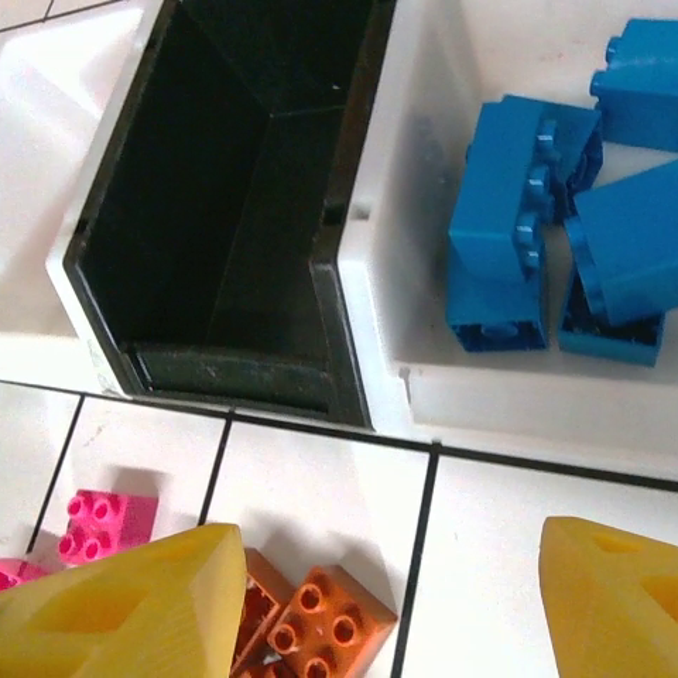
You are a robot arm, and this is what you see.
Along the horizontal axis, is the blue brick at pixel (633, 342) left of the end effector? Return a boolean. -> false
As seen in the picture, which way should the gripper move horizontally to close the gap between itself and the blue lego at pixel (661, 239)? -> right
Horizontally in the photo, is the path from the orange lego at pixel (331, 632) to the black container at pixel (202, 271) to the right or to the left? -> left
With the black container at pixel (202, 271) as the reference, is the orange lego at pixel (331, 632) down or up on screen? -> down
